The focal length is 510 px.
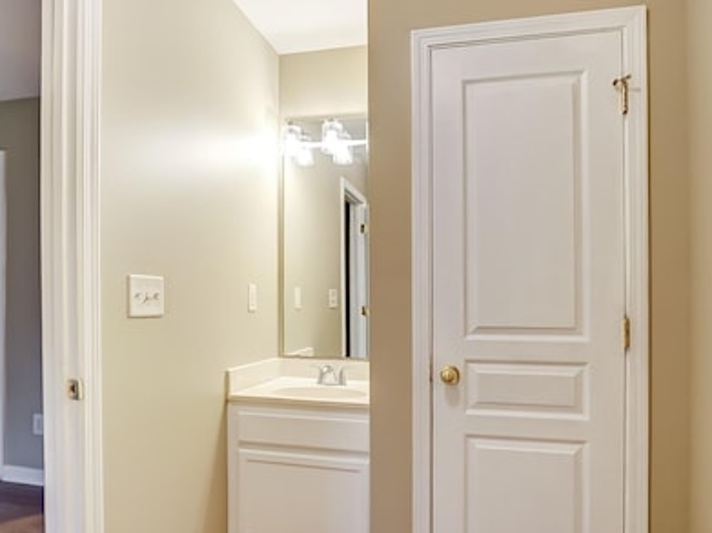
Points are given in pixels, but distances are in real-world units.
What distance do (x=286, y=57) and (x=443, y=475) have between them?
2.22m

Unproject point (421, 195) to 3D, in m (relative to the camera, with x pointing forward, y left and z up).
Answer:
(1.77, -0.23, 0.24)

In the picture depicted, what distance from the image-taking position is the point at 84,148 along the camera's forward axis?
55.5 inches

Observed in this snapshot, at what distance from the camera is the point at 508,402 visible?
1.66 metres

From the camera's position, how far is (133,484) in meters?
1.55

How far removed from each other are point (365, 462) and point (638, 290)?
1.16 meters

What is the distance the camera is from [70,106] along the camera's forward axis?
141 centimetres

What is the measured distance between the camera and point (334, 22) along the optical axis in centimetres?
245

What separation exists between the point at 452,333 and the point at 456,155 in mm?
611

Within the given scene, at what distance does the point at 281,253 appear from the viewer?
2735mm

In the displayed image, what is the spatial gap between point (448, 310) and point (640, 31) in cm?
107

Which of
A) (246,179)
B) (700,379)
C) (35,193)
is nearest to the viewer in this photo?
(700,379)

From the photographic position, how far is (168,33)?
71.9 inches

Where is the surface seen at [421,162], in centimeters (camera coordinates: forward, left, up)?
(177, -23, 35)

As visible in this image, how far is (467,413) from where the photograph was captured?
1.69 m

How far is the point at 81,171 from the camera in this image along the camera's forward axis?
1400 millimetres

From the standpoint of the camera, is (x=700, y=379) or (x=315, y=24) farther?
(x=315, y=24)

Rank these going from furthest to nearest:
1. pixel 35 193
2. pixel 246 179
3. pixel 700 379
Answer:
1. pixel 35 193
2. pixel 246 179
3. pixel 700 379

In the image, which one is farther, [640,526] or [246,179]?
[246,179]

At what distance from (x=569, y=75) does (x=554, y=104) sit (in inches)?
4.0

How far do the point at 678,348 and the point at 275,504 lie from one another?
1.61 metres

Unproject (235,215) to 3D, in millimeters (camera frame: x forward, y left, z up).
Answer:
(2273, 532, 221)
